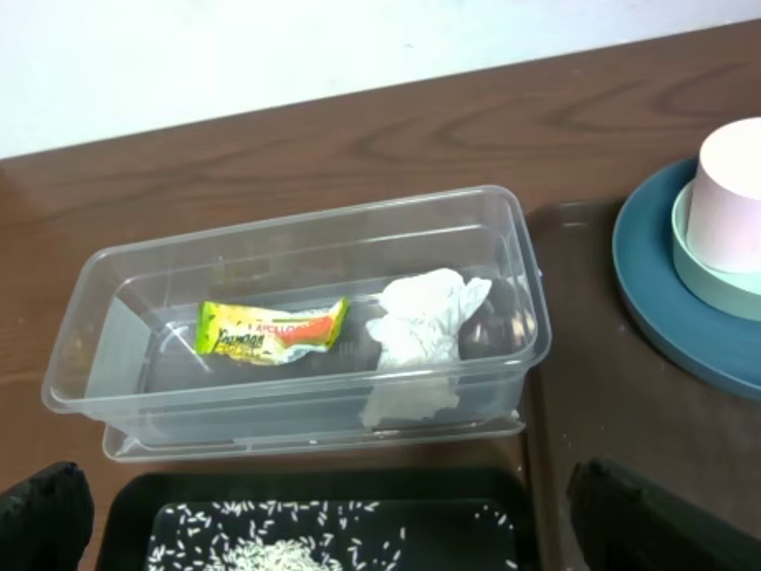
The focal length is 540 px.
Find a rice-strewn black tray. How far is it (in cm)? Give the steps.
Location: (416, 510)
Edges: (106, 532), (533, 532)
Apparent span = 533 - 106 = 427 px
Actual span ≈ 27.9 cm
Depth = focal length · actual span / apparent span = 540 · 27.9 / 427 = 35.3 cm
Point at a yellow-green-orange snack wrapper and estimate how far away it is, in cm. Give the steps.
Location: (262, 336)
Edges: (270, 310), (272, 365)
Apparent span = √((272 - 270)² + (365 - 310)²) = 55 px
Actual span ≈ 4.5 cm
Depth = focal length · actual span / apparent span = 540 · 4.5 / 55 = 44.2 cm
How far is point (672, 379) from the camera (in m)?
0.35
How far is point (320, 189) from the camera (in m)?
0.54
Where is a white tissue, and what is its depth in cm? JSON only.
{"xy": [430, 300], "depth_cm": 39.5}
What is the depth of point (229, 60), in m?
0.60
